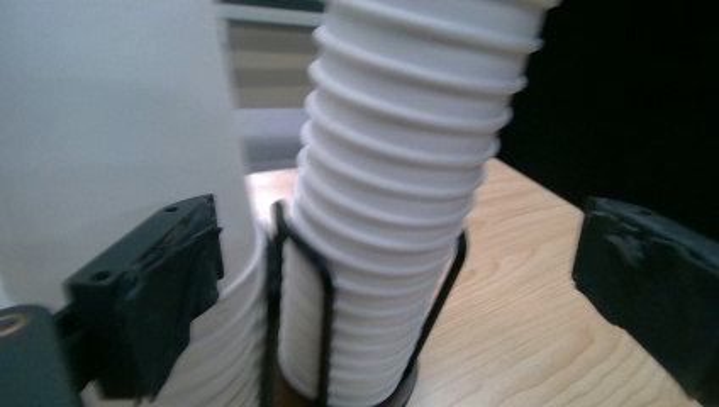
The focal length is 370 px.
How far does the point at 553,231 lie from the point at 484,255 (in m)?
0.127

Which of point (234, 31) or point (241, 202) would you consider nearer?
point (241, 202)

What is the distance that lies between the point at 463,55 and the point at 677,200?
3.929ft

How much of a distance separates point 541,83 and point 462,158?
4.351ft

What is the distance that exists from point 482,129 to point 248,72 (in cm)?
151.9

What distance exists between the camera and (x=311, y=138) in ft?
0.525

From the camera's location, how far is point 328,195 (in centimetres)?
15.4

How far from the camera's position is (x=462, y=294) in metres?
0.341

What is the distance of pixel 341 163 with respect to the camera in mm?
147

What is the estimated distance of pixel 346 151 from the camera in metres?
0.143

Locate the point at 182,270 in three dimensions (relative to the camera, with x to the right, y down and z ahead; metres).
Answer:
(-0.035, 0.013, 0.073)

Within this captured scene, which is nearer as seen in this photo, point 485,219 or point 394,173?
point 394,173

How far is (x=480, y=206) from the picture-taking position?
0.487m

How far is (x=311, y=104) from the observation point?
0.155 meters

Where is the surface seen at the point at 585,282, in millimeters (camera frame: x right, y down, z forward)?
(55, 19, 88)

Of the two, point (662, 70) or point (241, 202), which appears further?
point (662, 70)

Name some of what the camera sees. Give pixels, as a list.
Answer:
- black wire holder (328, 314)

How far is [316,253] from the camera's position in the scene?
168 mm
